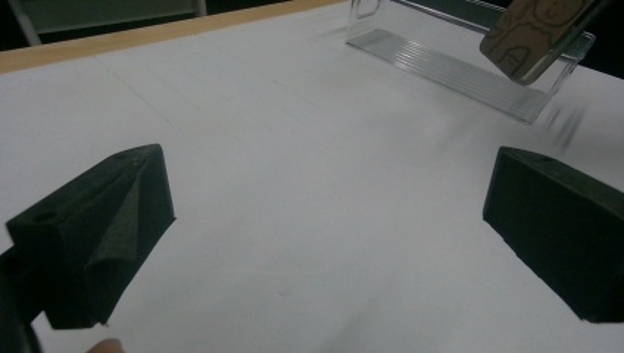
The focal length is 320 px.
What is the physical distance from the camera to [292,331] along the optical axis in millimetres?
157

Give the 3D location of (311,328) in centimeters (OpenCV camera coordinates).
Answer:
(0.0, 7.7, 15.9)

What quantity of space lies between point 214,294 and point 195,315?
0.043 feet

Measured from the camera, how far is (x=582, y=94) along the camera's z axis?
0.41 m

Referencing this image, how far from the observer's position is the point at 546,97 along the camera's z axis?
0.33 meters

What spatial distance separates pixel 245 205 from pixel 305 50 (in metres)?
0.26

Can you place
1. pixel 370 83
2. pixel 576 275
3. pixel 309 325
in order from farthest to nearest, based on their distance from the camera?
1. pixel 370 83
2. pixel 309 325
3. pixel 576 275

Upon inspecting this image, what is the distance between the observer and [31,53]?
358mm

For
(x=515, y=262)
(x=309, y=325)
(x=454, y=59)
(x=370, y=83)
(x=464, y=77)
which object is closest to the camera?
(x=309, y=325)

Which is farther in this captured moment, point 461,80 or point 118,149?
point 461,80

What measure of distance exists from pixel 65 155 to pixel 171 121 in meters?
0.08

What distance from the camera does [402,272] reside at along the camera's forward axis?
189 mm

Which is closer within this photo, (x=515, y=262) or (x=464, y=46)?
(x=515, y=262)

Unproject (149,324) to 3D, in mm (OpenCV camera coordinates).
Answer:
(-77, 71, 151)

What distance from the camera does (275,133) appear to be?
274 millimetres

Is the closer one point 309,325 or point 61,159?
point 309,325

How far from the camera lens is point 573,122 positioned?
351 millimetres

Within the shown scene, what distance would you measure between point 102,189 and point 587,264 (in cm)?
9.4

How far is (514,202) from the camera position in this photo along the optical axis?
0.07m

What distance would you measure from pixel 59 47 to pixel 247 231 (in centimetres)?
36.7

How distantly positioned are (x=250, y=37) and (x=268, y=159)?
241 millimetres

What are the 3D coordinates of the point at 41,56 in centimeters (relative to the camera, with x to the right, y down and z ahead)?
(-30.3, -13.5, 35.6)

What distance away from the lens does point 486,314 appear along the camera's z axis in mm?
176
